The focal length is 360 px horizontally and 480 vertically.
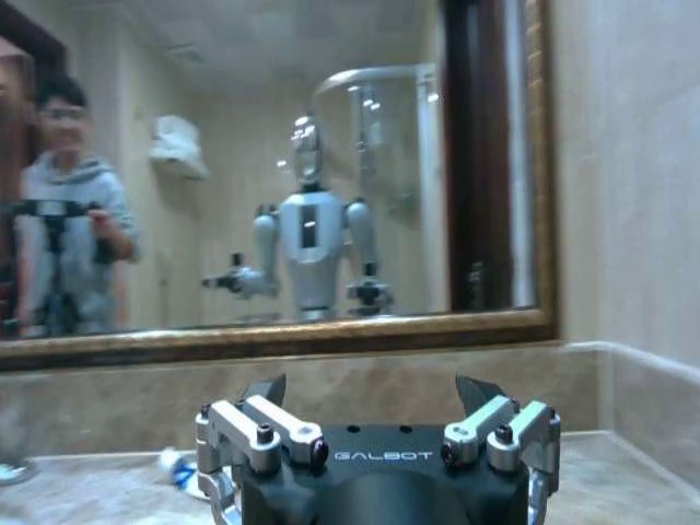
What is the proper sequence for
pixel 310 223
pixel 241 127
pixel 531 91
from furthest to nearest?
1. pixel 241 127
2. pixel 310 223
3. pixel 531 91

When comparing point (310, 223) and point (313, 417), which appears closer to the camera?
point (313, 417)

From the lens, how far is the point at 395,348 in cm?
66.3

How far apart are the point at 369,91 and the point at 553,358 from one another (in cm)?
195.9

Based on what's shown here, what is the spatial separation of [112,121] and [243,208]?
3.425 feet

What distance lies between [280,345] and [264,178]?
242.5 cm

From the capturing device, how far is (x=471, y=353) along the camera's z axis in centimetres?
65.6

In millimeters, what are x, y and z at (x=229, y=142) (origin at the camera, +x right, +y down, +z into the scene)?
(-1036, -790, 2926)

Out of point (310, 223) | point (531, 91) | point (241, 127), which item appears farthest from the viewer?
point (241, 127)

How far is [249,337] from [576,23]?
0.741m

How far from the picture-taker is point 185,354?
0.675 m

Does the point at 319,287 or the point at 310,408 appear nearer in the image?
the point at 310,408

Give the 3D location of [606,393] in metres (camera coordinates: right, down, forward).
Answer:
(0.462, 0.169, 0.648)

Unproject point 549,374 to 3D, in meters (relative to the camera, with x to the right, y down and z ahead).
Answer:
(0.359, 0.144, 0.652)

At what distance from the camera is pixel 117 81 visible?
202.3 centimetres

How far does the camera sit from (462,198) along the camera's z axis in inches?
66.44

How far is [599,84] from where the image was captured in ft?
2.065

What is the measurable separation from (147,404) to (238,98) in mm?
2645

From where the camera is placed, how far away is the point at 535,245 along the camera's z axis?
2.123 ft

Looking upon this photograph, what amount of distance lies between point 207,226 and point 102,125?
0.970 metres

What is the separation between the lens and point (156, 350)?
2.201 feet

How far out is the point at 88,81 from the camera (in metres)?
2.023
